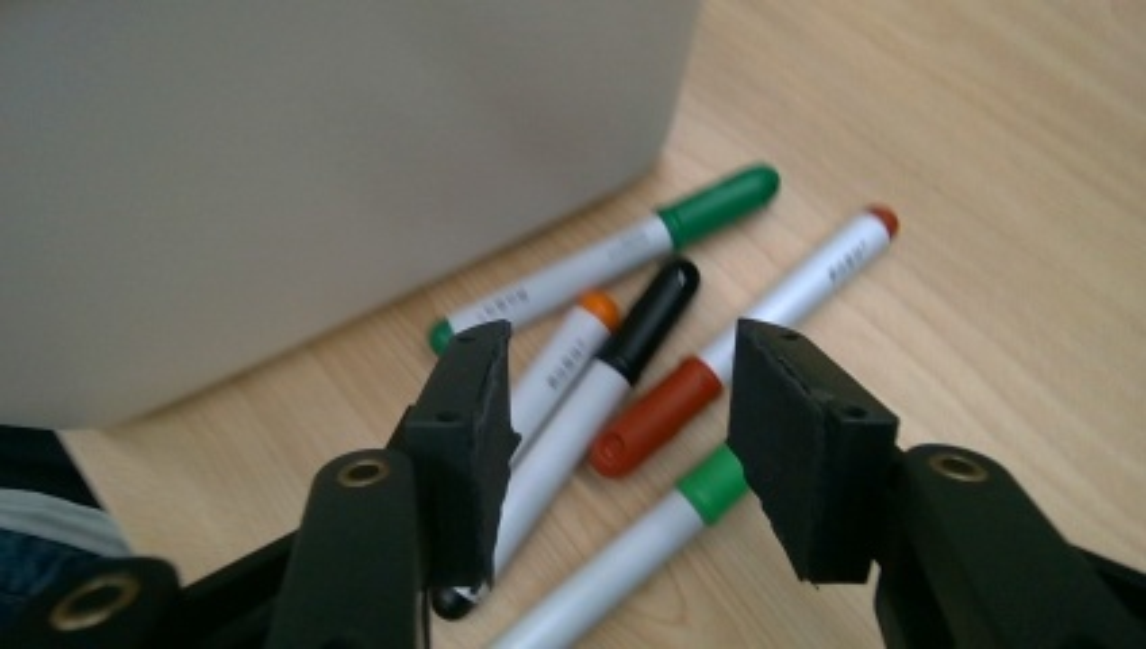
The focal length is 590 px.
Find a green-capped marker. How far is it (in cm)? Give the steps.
Location: (741, 193)
Opposite edges: (434, 346), (778, 174)
Span in the image = sqrt((778 - 434)^2 + (346 - 174)^2) = 385 px
Physical span: about 13.2 cm
Distance from the camera = focal length * physical span / span in the image = 590 * 13.2 / 385 = 20.2 cm
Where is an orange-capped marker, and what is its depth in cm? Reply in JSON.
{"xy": [650, 423], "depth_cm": 18.0}
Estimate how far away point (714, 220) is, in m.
0.203
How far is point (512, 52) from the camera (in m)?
0.124
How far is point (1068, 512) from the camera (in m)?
0.182
